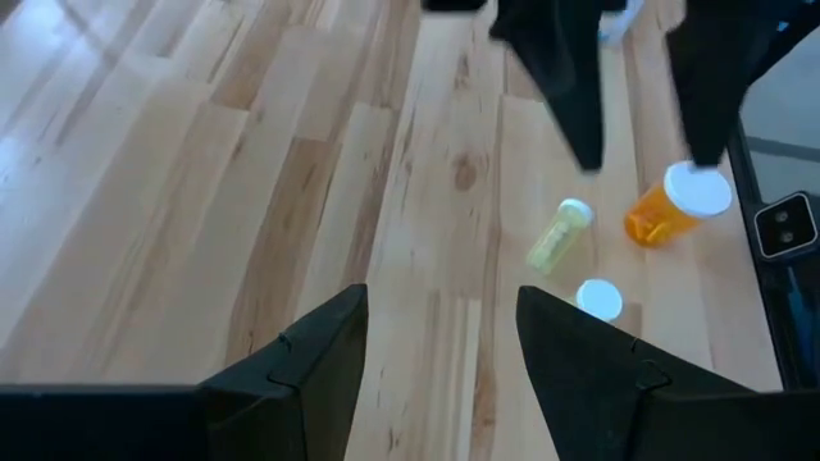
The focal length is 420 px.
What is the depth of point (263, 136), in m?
0.35
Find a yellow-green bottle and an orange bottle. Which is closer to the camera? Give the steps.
Yellow-green bottle: at (573, 217), depth ≈ 32.9 cm
Orange bottle: at (687, 199), depth ≈ 28.5 cm
Compare the depths: 28.5 < 32.9
Closer to the camera: orange bottle
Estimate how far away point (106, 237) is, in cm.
30.2
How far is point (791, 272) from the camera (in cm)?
32.0
